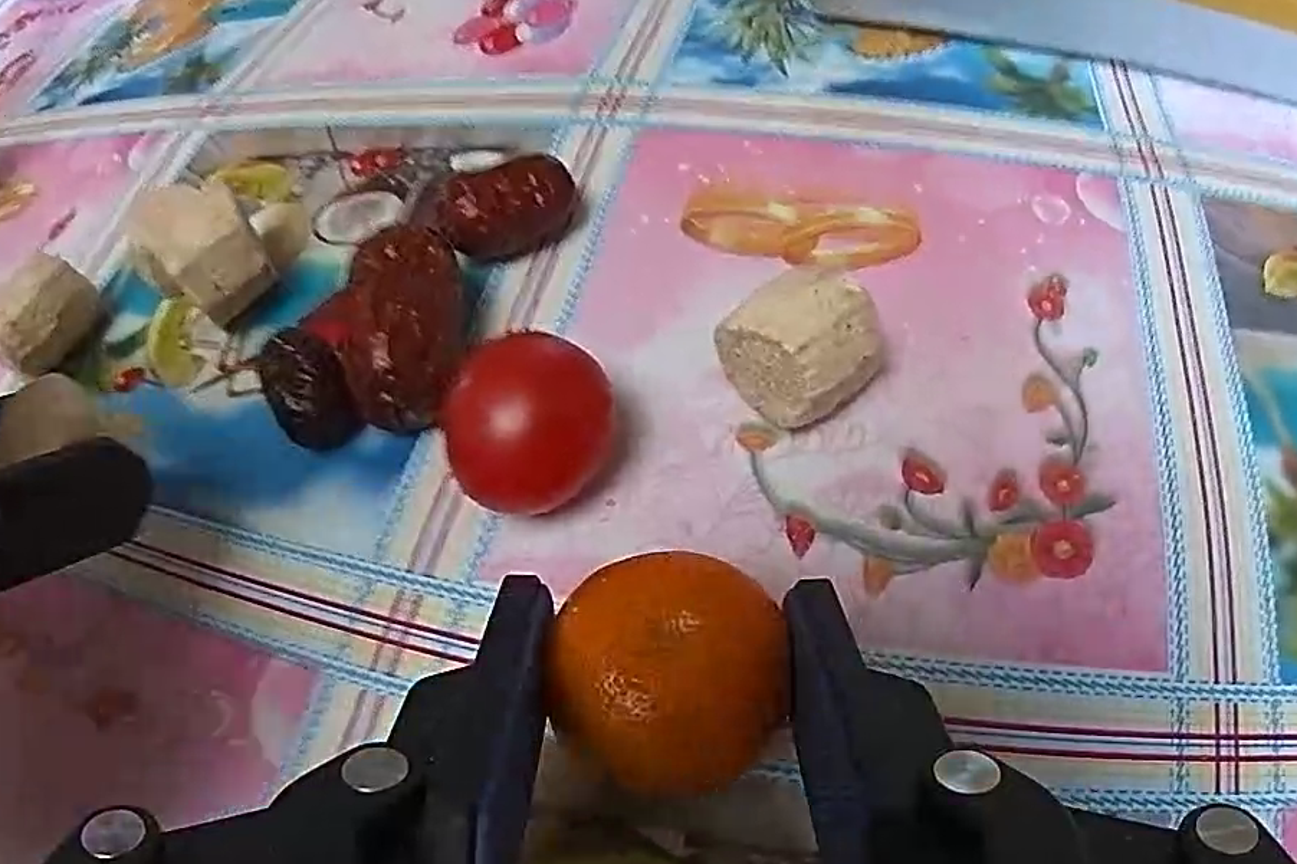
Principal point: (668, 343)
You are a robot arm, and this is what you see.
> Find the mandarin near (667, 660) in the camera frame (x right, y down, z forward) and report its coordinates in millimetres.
[1, 35, 102]
